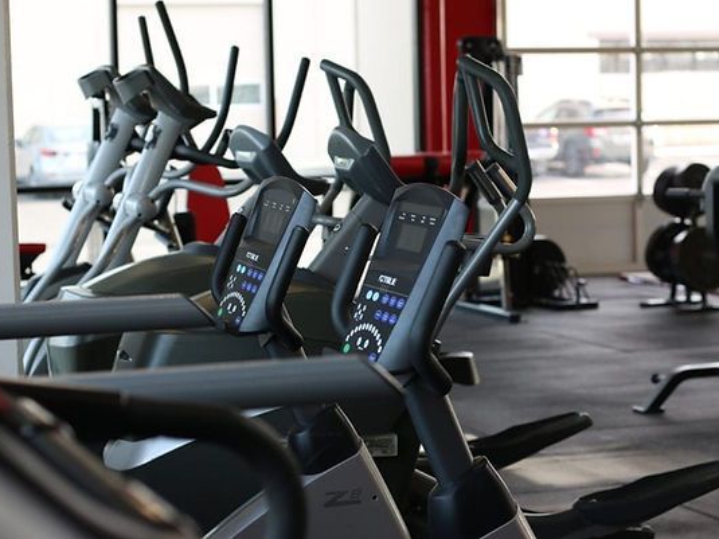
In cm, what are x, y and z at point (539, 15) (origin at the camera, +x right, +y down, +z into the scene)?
(141, -199, 1175)

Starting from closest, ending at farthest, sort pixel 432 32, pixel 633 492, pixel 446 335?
pixel 633 492, pixel 446 335, pixel 432 32

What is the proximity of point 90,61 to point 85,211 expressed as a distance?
19.0 feet

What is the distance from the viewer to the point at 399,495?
3.22 meters

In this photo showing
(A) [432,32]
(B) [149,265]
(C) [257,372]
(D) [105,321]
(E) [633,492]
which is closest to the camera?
(C) [257,372]

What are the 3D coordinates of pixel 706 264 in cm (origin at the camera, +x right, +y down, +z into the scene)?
(201, -3, 869)

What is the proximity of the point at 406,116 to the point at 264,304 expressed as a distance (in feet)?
30.3

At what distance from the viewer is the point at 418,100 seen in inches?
451

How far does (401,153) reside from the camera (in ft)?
37.9

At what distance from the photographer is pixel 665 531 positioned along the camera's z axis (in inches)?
159

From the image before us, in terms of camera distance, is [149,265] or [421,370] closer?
[421,370]

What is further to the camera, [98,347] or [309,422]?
[98,347]

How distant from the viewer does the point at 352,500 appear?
2231 millimetres

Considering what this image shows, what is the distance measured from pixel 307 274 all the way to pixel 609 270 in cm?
891

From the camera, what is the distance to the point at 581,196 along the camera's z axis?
39.0 ft

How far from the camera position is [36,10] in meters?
10.3

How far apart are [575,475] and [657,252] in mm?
4405

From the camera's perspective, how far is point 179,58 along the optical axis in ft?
15.8

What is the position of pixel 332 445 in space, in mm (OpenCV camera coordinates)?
(-40, 262, 2246)

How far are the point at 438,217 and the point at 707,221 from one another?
3.36m

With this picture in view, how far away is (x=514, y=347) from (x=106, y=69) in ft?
12.0

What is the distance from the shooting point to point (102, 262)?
4619mm

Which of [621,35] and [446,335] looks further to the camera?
[621,35]
